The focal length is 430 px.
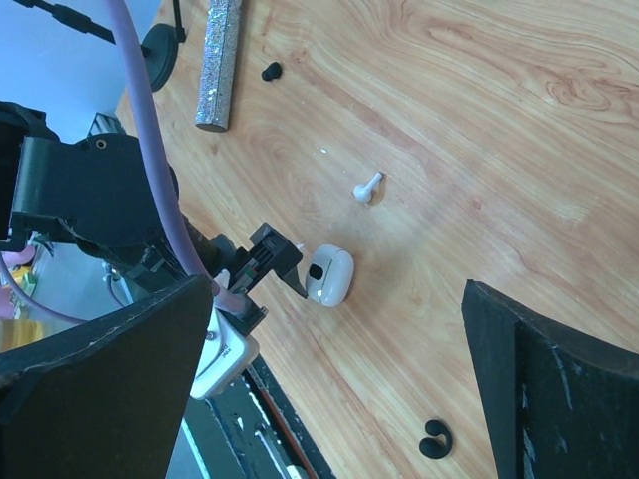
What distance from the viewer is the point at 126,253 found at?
282 millimetres

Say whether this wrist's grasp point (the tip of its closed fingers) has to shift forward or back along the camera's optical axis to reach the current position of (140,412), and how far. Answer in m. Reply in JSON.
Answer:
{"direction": "back", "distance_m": 0.044}

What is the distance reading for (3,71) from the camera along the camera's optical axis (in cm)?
75.4

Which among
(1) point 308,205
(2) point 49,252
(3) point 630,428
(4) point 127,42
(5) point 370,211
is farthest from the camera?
(2) point 49,252

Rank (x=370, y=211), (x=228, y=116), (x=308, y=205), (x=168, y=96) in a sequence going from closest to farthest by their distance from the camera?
(x=370, y=211) < (x=308, y=205) < (x=228, y=116) < (x=168, y=96)

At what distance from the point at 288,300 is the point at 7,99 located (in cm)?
68.3

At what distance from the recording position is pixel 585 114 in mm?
273

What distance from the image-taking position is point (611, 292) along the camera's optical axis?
251 mm

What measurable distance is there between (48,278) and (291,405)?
75.6 cm

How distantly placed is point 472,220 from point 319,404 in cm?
22.1

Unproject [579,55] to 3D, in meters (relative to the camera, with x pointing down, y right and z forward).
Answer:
(-0.127, 0.180, 0.280)

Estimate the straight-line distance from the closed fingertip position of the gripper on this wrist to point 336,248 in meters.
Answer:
0.239

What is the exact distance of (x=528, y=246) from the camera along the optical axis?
0.289m

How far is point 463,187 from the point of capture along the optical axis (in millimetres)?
327

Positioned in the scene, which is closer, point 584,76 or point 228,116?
point 584,76

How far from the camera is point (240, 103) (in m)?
0.547

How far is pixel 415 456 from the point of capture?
1.075 ft

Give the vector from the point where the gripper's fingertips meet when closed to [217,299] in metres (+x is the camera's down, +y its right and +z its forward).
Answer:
(0.013, -0.056, 0.067)

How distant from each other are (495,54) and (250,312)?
26.8 centimetres

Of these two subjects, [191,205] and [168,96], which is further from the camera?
[168,96]

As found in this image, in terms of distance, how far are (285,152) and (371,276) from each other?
184 mm

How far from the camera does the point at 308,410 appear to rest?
40.8 centimetres

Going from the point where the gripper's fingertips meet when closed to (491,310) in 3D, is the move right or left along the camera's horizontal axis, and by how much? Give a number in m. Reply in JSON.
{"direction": "right", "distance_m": 0.042}

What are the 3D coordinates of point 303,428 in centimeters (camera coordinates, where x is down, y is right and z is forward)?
(18.3, -1.5, 41.5)

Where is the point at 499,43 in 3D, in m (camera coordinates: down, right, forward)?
(-0.153, 0.140, 0.321)

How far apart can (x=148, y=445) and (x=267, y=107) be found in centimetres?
45.1

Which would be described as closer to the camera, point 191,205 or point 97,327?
point 97,327
